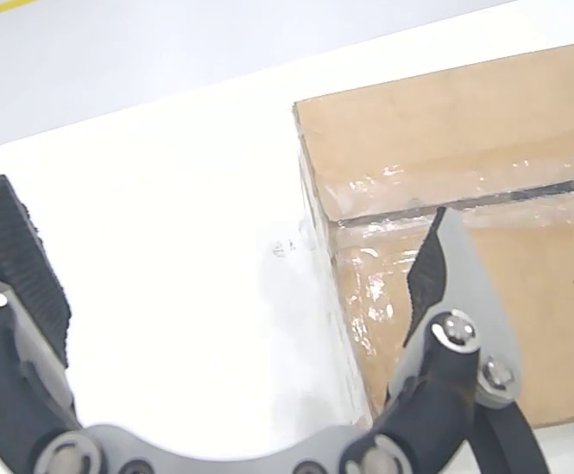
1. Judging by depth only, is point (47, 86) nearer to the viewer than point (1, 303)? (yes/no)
no
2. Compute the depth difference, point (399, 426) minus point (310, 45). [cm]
-138.0 cm
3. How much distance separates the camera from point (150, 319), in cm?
42.5 cm
